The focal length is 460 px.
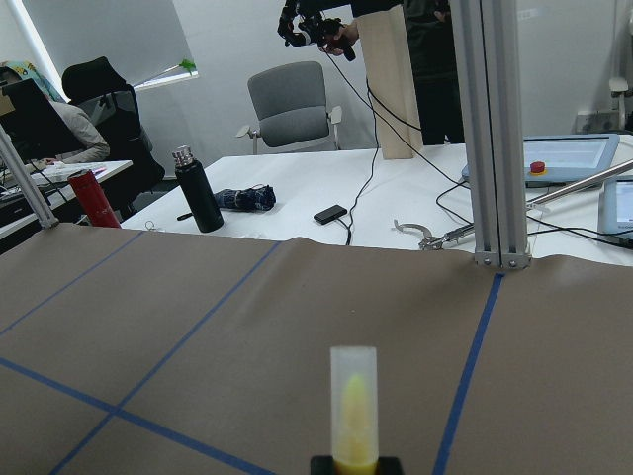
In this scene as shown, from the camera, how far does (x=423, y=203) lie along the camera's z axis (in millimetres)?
1003

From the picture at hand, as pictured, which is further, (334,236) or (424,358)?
(334,236)

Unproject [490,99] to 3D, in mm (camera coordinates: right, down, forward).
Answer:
(191, -151, 504)

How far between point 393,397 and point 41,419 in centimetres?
37.3

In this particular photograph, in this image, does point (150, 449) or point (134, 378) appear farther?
point (134, 378)

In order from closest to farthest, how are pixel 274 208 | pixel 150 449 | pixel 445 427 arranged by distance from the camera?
1. pixel 445 427
2. pixel 150 449
3. pixel 274 208

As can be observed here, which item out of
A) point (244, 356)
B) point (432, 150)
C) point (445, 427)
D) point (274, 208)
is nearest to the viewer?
point (445, 427)

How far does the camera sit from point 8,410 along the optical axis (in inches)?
19.99

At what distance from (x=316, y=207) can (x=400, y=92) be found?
0.373m

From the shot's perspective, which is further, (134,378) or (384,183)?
(384,183)

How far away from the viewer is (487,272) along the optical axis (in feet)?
1.855

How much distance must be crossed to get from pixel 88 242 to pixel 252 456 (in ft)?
2.154

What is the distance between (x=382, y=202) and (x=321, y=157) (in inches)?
16.51

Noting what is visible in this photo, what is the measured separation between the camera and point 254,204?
1122 mm

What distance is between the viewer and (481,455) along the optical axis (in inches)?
14.04

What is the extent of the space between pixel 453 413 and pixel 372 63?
3.223 feet

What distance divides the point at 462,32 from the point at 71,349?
0.603 metres

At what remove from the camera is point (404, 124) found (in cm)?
120.5

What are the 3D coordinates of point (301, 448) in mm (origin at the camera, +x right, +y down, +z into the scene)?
(-13, 184, 393)

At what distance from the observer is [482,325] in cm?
48.5

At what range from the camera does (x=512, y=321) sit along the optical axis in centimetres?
48.1

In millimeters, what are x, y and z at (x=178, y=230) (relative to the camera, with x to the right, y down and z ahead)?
(-336, -14, 1110)

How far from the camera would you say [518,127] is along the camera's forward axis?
0.509m
